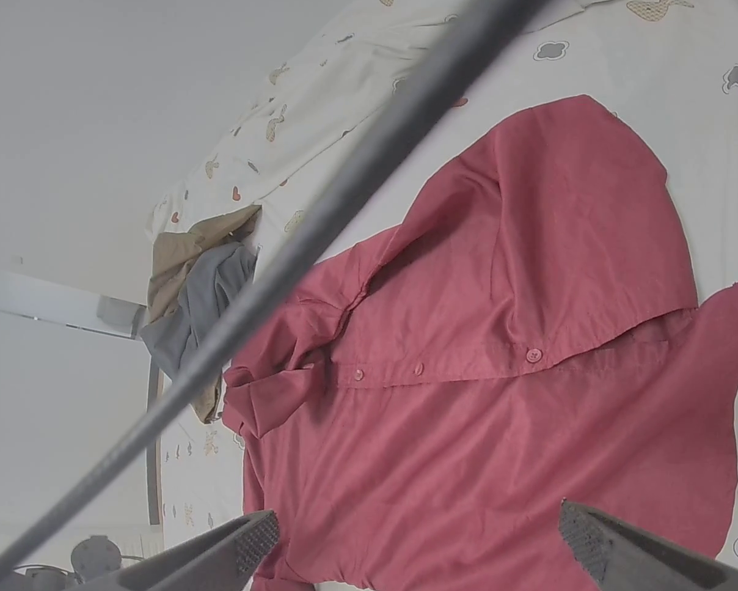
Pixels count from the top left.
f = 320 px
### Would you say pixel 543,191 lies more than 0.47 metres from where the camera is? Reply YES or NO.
NO

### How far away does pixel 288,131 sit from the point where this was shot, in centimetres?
64.6 centimetres

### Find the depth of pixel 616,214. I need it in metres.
0.197 metres

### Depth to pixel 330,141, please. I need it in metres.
0.604 metres

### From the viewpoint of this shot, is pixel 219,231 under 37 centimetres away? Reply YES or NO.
NO

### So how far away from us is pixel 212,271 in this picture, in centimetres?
60.8 centimetres

